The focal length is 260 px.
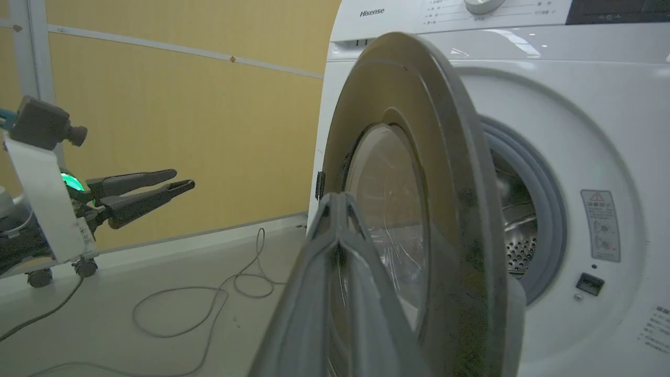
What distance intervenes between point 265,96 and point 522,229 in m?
1.018

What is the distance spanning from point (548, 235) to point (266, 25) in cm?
113.8

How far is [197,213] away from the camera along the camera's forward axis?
1.034 metres

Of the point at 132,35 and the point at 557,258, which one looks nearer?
the point at 557,258

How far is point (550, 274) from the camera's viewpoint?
1.008 ft

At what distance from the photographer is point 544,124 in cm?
29.1

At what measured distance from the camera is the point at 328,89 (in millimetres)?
522

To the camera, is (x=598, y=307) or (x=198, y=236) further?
(x=198, y=236)

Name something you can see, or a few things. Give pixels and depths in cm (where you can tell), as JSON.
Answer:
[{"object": "machine", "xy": [602, 131], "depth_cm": 25.3}, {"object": "door", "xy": [419, 104]}]

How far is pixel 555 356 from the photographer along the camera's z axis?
0.304 meters

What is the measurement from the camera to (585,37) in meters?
0.259

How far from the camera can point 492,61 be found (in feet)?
1.047

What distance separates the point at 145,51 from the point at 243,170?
52.5 centimetres

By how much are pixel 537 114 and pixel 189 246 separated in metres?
1.173

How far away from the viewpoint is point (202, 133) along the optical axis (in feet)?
3.173

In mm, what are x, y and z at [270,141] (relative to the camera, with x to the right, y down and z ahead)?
(-275, -202, 1159)

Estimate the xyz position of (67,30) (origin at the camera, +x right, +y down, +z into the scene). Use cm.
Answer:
(-76.6, -45.3, 69.3)

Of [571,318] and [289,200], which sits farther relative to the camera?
[289,200]
